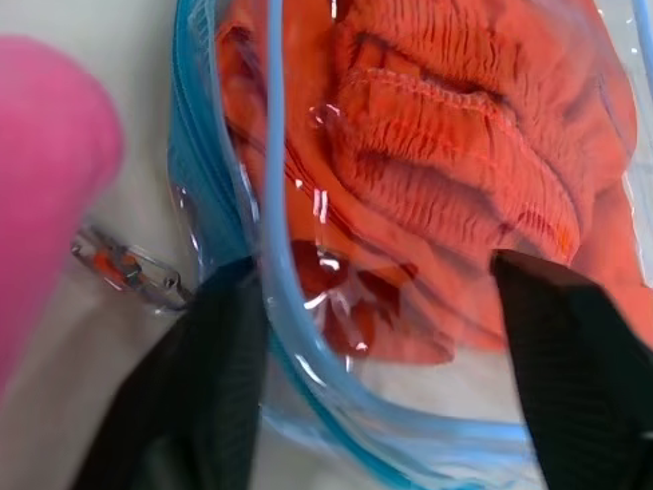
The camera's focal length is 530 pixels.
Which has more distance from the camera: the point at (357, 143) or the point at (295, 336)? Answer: point at (357, 143)
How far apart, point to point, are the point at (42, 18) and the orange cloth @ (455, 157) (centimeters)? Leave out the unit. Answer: 11.0
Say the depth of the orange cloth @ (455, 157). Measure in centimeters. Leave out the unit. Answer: 12.6
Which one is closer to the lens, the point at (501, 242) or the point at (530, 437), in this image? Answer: point at (530, 437)
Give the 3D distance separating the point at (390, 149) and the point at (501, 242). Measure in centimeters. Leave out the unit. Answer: 3.9
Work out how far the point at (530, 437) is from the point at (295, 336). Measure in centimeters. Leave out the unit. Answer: 4.1
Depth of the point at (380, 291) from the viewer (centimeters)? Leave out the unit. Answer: 12.8
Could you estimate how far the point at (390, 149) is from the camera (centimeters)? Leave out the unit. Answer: 12.2
